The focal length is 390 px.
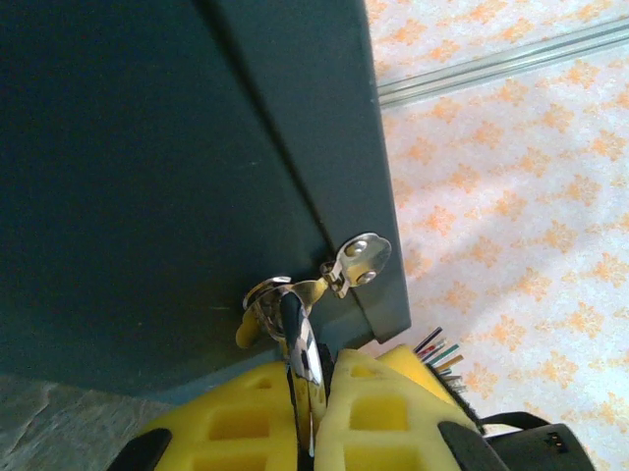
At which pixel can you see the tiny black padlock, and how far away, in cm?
[292,314], 8.4 cm

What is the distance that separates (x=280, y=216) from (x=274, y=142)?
0.064ft

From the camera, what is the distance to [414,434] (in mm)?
60

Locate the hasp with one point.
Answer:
(363, 261)

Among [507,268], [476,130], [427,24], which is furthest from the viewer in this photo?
[476,130]

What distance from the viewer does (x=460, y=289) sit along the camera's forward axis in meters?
0.68

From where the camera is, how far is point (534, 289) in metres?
0.65

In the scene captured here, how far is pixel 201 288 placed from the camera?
94 millimetres

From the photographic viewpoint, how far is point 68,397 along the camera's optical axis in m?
0.13

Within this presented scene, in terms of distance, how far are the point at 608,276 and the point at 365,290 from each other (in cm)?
69.0

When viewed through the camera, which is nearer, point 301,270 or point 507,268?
point 301,270

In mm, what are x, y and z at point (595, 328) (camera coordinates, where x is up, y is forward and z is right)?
(-149, 621, 463)

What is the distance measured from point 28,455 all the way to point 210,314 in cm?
7.0

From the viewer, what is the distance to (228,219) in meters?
0.08

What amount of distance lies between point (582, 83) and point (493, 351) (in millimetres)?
511

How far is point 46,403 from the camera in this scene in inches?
4.74

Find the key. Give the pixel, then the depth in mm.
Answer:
(307, 366), 74 mm

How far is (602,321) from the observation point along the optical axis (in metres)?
0.62

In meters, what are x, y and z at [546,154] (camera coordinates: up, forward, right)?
(0.148, 0.690, 0.427)

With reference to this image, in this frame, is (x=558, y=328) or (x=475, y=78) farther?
(x=475, y=78)
